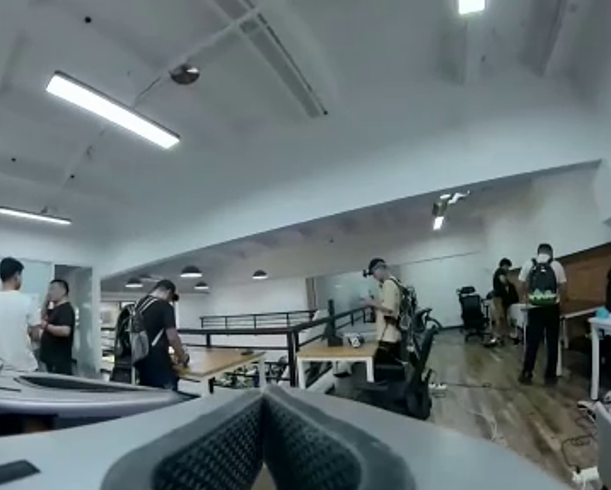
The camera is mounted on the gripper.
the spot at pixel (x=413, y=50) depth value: 216.6 centimetres
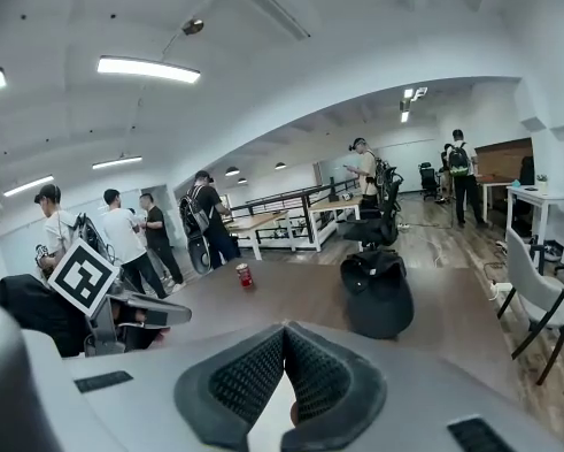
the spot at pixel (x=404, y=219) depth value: 326.4 centimetres
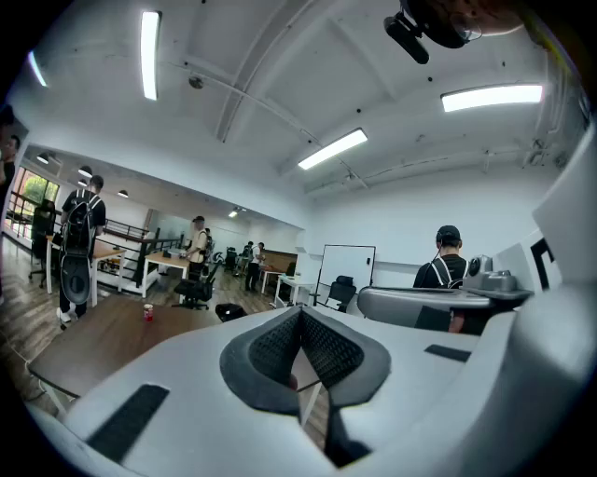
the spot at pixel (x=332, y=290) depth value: 251.6 centimetres
